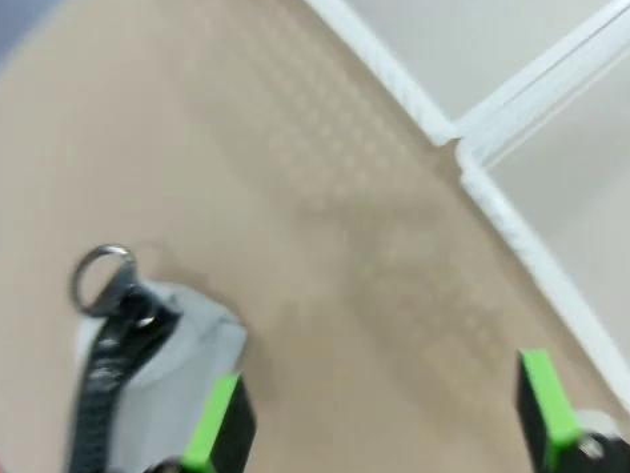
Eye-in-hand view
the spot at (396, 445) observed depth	280 millimetres
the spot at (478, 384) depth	275 millimetres
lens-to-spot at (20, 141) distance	325 millimetres
